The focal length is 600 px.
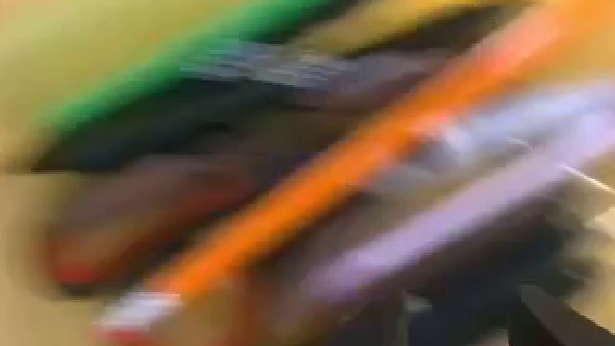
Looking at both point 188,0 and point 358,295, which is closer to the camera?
point 358,295

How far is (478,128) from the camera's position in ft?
0.59

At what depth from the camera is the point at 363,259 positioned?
7.09 inches

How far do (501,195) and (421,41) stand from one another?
5.3 cm

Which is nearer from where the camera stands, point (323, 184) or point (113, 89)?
point (323, 184)

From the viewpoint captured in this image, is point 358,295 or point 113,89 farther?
point 113,89

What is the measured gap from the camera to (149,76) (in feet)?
0.66

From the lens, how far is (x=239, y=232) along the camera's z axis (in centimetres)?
18.3

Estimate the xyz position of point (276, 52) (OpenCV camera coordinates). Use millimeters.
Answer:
(-8, -37, 192)

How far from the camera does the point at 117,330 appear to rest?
0.632 feet

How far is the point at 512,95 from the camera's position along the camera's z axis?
0.593 ft

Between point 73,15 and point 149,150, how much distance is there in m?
0.05

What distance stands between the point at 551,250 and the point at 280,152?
0.09 metres

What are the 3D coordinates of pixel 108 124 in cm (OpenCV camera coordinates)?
(-5.9, -1.4, 19.6)

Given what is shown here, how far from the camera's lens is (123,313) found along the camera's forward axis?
190 mm

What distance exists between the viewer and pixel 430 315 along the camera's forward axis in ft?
0.58

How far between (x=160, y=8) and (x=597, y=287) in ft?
0.54

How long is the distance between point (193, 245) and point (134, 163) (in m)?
0.03

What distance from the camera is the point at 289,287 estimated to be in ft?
0.60

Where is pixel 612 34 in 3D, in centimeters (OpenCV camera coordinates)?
(9.7, -4.5, 18.1)
